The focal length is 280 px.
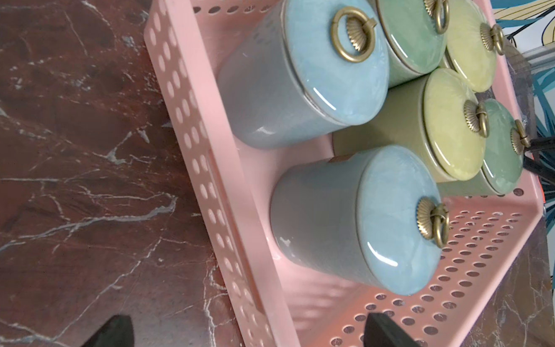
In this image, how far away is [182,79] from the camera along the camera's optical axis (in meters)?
0.138

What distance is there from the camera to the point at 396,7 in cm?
18.3

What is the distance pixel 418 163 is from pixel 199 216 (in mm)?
139

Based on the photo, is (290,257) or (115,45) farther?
(290,257)

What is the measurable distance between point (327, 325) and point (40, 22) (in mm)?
269

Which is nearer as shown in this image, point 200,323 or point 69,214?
point 69,214

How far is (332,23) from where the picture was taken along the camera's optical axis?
0.140 metres

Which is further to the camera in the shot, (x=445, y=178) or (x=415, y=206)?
(x=445, y=178)

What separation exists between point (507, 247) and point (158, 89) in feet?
1.069

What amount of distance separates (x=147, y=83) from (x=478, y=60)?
0.838ft

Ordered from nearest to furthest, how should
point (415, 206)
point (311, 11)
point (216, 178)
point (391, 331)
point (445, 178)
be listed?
point (391, 331) → point (216, 178) → point (311, 11) → point (415, 206) → point (445, 178)

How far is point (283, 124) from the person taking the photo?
16.4 cm

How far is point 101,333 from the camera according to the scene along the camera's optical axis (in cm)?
7.7

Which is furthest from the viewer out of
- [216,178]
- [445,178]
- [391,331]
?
[445,178]

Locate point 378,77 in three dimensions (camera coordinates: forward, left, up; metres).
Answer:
(0.162, -0.055, 0.050)

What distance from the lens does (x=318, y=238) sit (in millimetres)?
173

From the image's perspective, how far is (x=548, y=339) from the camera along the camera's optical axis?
20.96 inches

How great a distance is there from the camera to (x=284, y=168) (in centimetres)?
22.2

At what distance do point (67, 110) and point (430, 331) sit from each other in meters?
0.268

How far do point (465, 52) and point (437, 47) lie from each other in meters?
0.045

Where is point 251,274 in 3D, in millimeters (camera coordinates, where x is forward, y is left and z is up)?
(117, 11, -39)

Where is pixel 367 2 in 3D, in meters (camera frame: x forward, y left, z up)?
(0.170, -0.052, 0.094)

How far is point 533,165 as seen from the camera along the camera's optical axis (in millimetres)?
300
